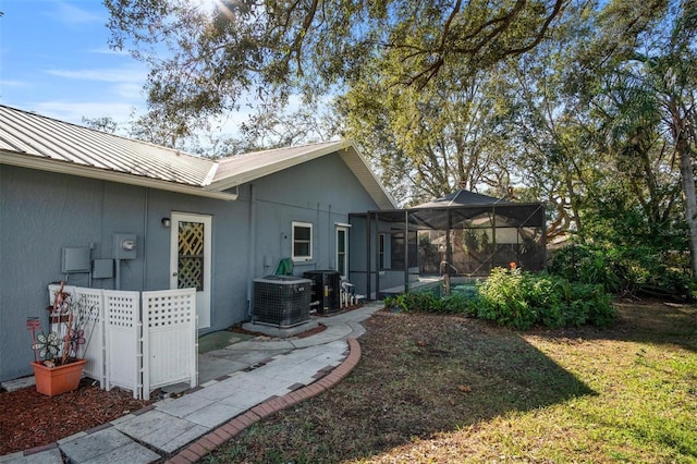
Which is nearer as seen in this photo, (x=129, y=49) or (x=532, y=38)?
(x=129, y=49)

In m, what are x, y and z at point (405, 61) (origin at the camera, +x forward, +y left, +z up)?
(7.81, -1.20, 3.56)

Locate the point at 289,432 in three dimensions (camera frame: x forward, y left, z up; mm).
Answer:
(3127, 497, -1683)

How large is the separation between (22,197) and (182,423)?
311 cm

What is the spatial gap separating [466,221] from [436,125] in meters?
2.88

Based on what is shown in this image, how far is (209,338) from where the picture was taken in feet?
20.4

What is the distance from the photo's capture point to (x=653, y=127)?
426 inches

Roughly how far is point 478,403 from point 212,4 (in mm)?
6595

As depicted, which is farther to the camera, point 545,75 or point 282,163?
point 545,75

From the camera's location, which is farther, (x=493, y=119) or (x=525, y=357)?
(x=493, y=119)

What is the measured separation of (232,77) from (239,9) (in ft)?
3.53

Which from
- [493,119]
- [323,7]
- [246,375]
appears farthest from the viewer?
[493,119]

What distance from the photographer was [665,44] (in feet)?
30.6

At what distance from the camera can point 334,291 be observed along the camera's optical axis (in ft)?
28.7

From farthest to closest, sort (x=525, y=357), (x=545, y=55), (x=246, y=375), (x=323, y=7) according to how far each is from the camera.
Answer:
1. (x=545, y=55)
2. (x=323, y=7)
3. (x=525, y=357)
4. (x=246, y=375)

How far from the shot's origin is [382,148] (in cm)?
1856

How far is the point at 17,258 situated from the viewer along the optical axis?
13.4 ft

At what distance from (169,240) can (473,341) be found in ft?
16.8

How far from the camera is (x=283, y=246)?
8.41 m

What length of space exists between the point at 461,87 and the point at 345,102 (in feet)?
8.60

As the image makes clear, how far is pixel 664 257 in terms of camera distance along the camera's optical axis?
35.5 ft

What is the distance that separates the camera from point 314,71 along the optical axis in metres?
7.40

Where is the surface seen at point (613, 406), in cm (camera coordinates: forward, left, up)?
(371, -264, -174)
